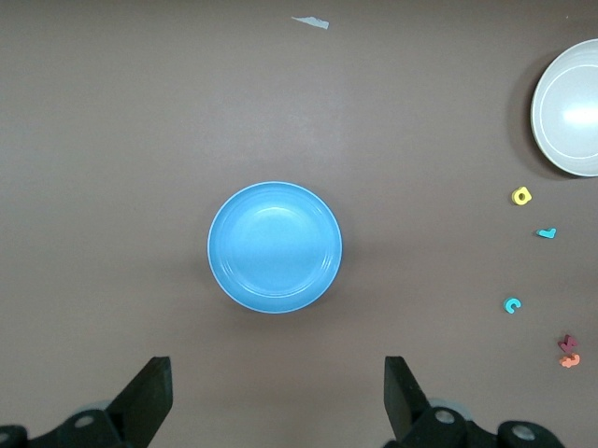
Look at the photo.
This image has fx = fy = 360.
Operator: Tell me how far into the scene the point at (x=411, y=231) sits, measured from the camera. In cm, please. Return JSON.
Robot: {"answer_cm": 56.5}
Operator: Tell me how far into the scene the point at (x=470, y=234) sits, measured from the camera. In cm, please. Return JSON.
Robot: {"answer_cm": 57.0}
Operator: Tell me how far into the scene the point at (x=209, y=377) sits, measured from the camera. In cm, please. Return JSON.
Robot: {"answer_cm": 58.1}
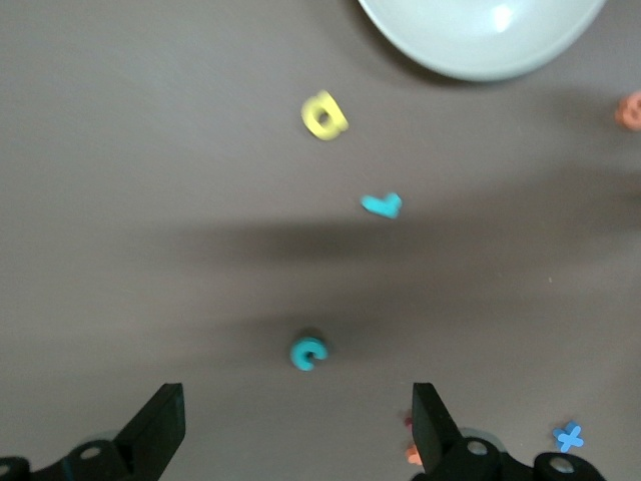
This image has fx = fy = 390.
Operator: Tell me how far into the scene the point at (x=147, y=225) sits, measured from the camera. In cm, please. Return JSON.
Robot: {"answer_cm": 27.0}
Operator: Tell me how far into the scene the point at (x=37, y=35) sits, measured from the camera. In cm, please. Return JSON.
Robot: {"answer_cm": 23.5}
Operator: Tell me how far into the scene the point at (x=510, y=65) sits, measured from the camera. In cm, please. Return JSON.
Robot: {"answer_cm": 26.1}
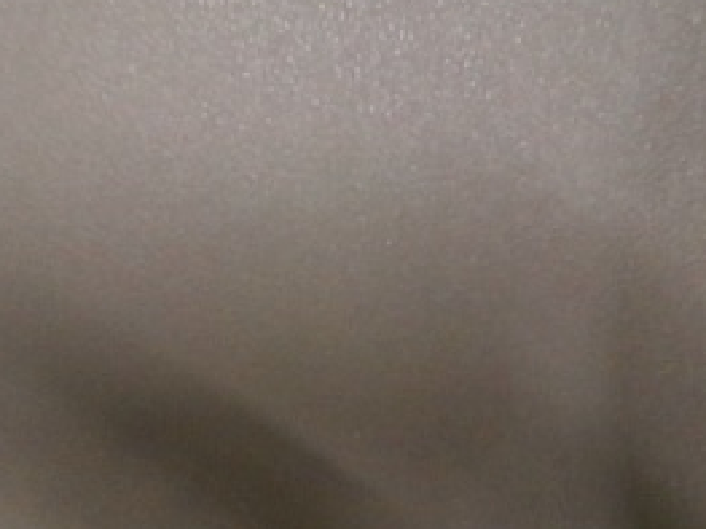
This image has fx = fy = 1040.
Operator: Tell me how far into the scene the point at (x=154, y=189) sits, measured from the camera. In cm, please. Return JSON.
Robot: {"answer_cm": 14.8}
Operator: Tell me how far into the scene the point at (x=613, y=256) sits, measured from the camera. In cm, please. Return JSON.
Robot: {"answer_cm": 14.8}
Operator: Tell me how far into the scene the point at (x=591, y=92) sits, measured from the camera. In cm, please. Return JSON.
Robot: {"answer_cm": 14.6}
